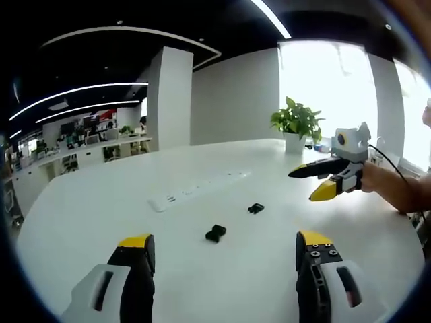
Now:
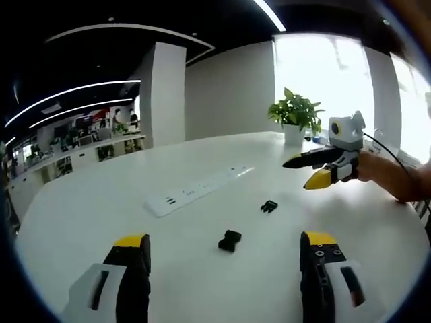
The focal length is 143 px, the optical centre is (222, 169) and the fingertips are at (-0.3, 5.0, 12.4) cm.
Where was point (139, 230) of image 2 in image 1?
[141, 228]
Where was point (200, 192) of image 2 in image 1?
[198, 192]
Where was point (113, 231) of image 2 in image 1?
[116, 229]
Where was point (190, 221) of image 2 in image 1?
[186, 216]
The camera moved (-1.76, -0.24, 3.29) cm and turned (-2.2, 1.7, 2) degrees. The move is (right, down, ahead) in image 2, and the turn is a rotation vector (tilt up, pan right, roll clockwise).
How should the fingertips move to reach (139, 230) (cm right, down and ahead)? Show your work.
Match in image 1: (141, 228)
Lens distortion: too large to triangulate
Depth by eye ≈ 16.4 cm
Right of the camera ≈ -11.8 cm
Down from the camera ≈ 8.7 cm
From the fingertips = (right, down, depth) - fingertips = (-11.8, 8.7, 16.4) - (-0.3, 5.0, 12.4) = (-11.5, 3.7, 4.0) cm
Between the fingers? no
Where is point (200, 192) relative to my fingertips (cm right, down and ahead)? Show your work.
Match in image 1: (198, 192)
Lens distortion: small
Without the rotation = (198, 192) rotated by (2.2, -1.7, -2) degrees = (194, 187)
Shift in x = 194 - 200 = -6 px, too small to triangulate
Depth by eye ≈ 27.4 cm
Right of the camera = (x - centre x) · depth / focal length = (200 - 222) · 27.4 / 143 = -4.2 cm
Down from the camera = (y - centre y) · depth / focal length = (192 - 169) · 27.4 / 143 = 4.4 cm
From the fingertips = (right, down, depth) - fingertips = (-4.2, 4.4, 27.4) - (-0.3, 5.0, 12.4) = (-3.9, -0.6, 15.0) cm
Between the fingers? no
